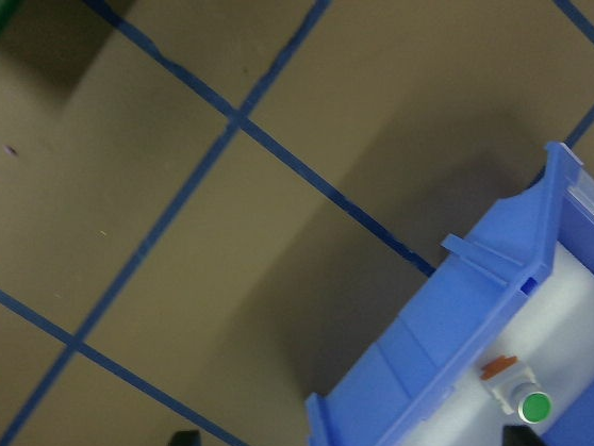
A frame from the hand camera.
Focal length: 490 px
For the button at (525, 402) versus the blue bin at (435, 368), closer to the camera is the blue bin.
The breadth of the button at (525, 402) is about 2.8 cm.
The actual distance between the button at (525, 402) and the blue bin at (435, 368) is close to 14.7 cm.
